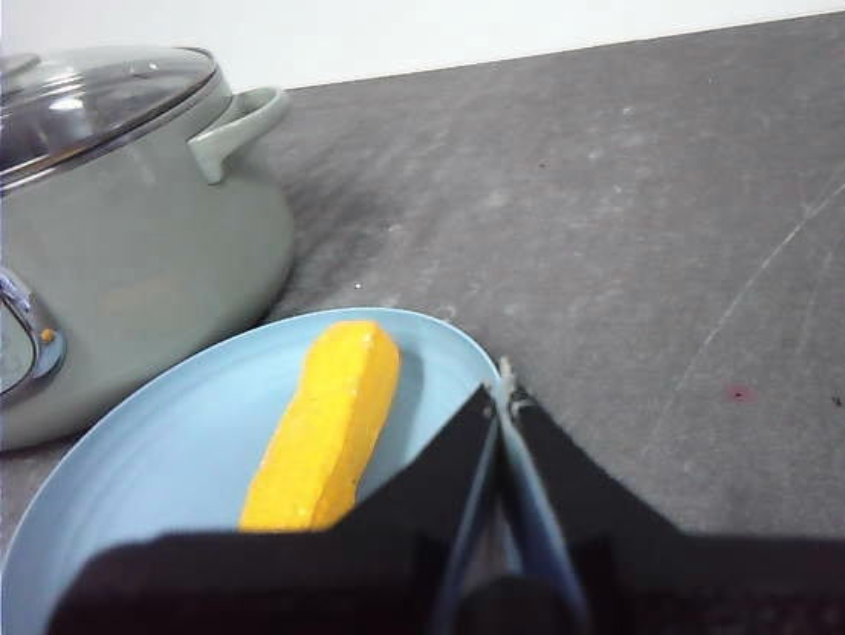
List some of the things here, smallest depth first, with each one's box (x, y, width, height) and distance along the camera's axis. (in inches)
yellow block: [238, 321, 162, 210]; 10.2 in
light blue plate: [2, 308, 496, 327]; 12.6 in
grey pot: [0, 47, 293, 403]; 12.6 in

